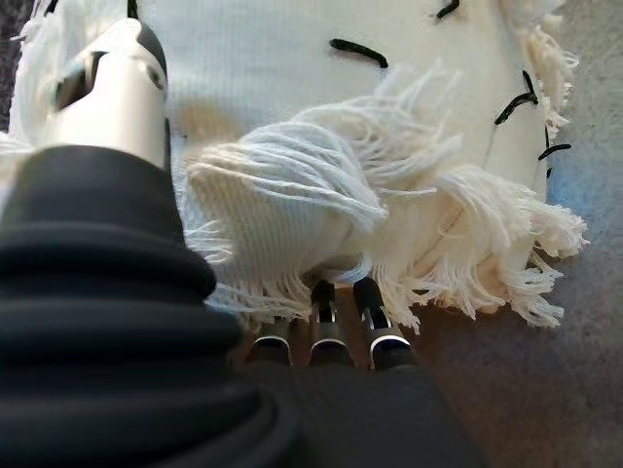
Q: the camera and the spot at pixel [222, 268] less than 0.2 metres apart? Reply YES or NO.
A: YES.
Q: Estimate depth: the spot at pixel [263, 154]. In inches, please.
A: I'd say 3.2 inches.
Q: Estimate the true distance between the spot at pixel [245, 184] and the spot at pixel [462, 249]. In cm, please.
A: Looks like 10.2 centimetres.
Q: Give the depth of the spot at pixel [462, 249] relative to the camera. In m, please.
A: The spot at pixel [462, 249] sits about 0.131 metres away.
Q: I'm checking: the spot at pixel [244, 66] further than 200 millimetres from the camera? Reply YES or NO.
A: NO.
